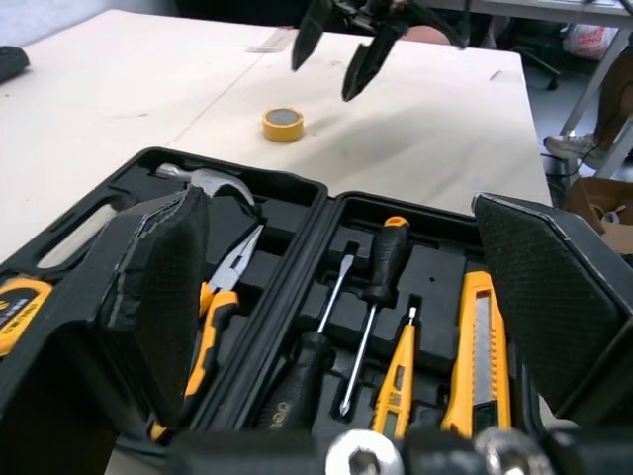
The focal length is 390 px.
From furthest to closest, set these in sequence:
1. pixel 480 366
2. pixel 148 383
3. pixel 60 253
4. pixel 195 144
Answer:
1. pixel 195 144
2. pixel 60 253
3. pixel 480 366
4. pixel 148 383

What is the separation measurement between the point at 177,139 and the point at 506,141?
375mm

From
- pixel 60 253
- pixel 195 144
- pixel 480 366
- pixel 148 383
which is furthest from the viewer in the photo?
pixel 195 144

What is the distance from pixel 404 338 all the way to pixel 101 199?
0.850 feet

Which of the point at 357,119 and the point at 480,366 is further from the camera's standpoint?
the point at 357,119

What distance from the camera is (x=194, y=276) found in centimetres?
8.3

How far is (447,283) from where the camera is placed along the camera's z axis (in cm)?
26.2

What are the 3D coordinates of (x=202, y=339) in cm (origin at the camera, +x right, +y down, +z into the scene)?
(-6.7, 6.0, 22.7)

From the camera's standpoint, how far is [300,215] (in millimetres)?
300

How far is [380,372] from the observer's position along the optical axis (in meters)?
0.236

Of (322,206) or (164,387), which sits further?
(322,206)

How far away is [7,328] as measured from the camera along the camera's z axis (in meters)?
0.216

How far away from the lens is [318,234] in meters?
0.286

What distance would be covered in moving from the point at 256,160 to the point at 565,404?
14.54 inches

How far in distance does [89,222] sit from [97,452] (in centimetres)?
29.9

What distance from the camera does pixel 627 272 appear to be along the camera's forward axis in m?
0.061

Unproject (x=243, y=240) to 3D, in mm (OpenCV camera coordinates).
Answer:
(-54, 3, 284)

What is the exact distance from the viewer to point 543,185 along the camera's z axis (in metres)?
0.387

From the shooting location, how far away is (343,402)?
20.9 centimetres

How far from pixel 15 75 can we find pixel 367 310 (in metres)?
0.626

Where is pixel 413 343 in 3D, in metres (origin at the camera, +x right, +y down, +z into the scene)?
(0.059, 0.065, 0.236)

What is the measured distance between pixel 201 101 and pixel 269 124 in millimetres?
133

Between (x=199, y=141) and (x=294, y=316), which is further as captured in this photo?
(x=199, y=141)
